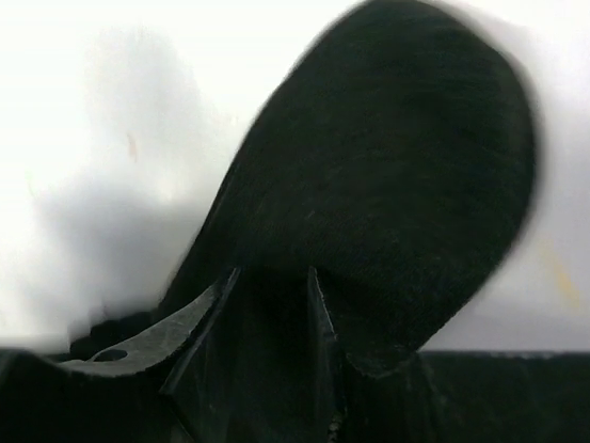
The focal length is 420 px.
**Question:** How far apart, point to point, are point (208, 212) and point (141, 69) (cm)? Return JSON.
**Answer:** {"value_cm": 6.2}

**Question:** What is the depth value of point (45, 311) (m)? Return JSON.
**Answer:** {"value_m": 0.207}

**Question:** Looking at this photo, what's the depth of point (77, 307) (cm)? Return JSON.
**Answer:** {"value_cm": 19.8}

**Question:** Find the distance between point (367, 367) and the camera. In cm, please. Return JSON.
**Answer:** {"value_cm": 6.6}

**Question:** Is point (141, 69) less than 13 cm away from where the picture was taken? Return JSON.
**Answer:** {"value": false}

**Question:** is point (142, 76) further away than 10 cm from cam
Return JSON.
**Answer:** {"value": true}

